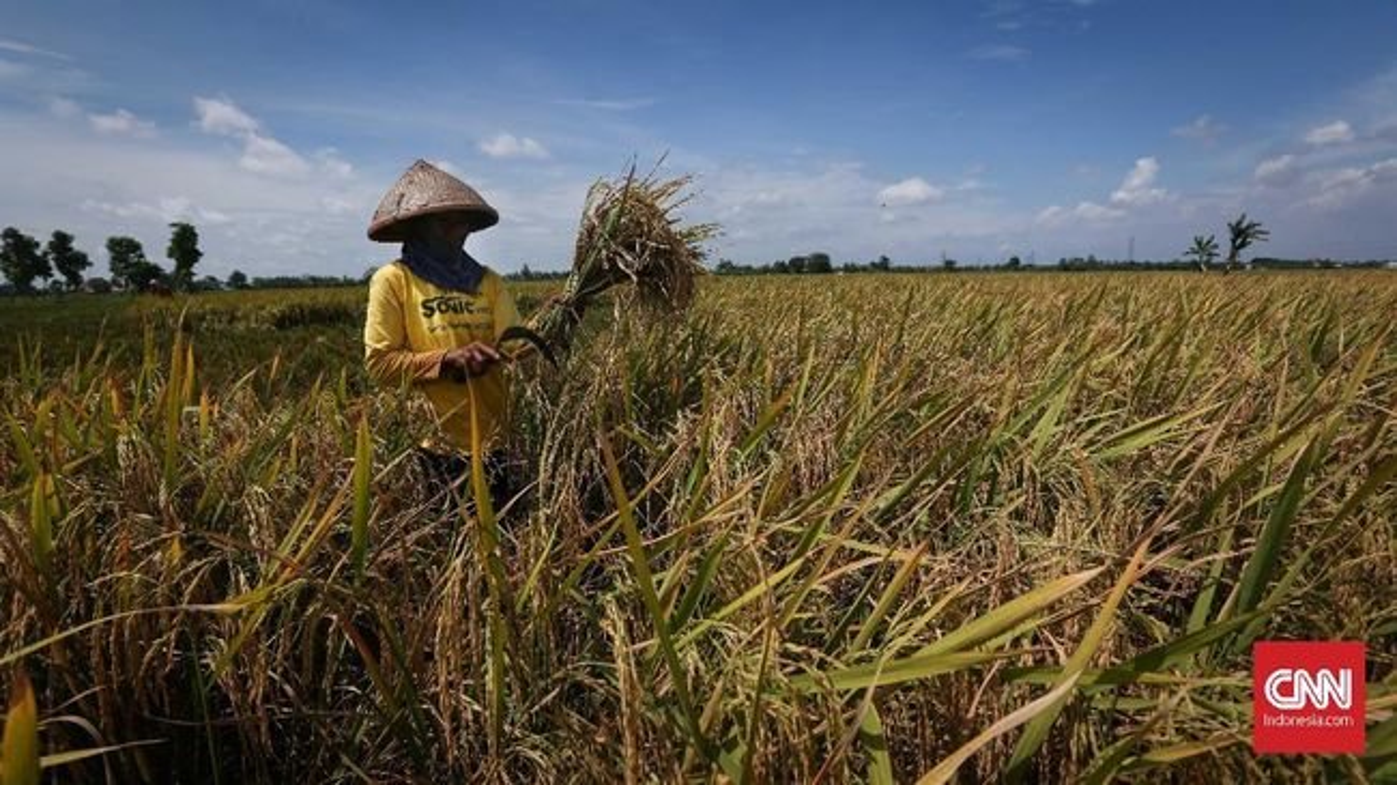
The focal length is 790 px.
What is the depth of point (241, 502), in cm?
174.0
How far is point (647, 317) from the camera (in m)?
2.746
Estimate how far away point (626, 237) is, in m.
2.663
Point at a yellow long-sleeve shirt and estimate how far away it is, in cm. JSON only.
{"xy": [428, 338], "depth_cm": 238.2}
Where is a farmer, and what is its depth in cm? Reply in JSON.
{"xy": [441, 321], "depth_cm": 239.3}
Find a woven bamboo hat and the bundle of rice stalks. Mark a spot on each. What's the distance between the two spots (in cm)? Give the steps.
Woven bamboo hat: pixel (426, 201), depth ≈ 238.0 cm
Bundle of rice stalks: pixel (630, 250), depth ≈ 269.8 cm
Gap across the image ≈ 59.8 cm
Depth gap = 269.8 - 238.0 = 31.8 cm
Total distance = √(gap across the image² + depth gap²) = √(59.8² + 31.8²) = 67.7 cm
